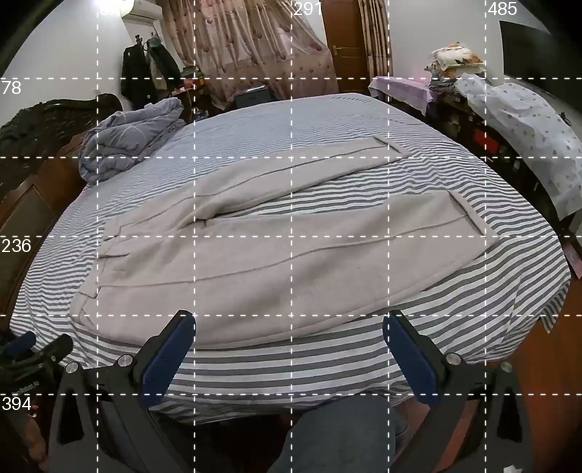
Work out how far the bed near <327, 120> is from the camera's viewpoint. It's roughly 75.9 cm from the lens.
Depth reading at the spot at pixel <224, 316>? 25.9 cm.
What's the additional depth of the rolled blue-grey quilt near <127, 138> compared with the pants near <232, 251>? 44.2 cm, approximately.
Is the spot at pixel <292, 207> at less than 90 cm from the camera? yes
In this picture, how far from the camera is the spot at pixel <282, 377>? Approximately 21.7 cm.
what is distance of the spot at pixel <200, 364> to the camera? Around 23.2 cm.
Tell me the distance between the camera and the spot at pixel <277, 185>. Around 43.4 cm.
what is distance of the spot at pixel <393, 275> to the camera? 26.6 cm or so.
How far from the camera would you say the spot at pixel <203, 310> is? It's about 26.7 cm away.
